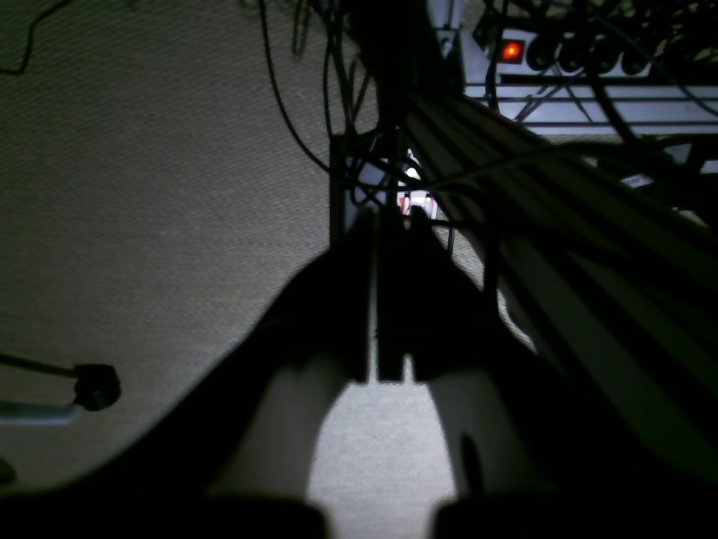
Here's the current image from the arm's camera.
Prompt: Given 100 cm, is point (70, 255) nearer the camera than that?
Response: Yes

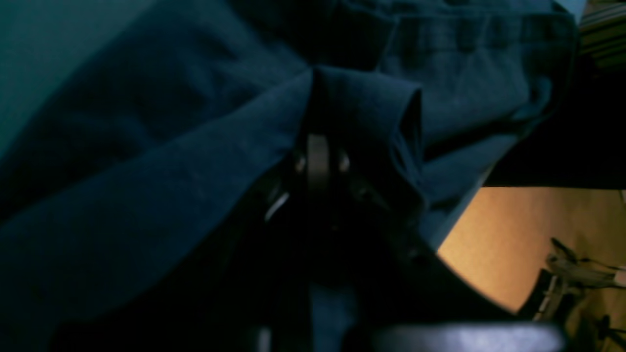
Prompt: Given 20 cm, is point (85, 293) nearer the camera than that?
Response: Yes

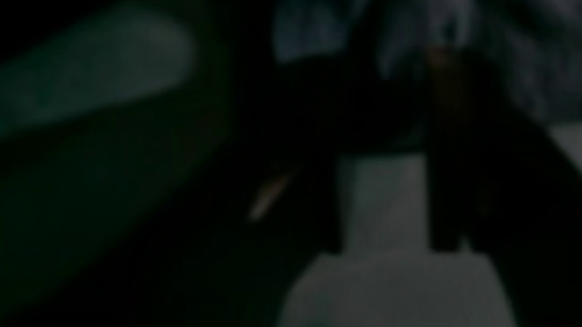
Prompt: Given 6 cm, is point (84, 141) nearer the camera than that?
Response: No

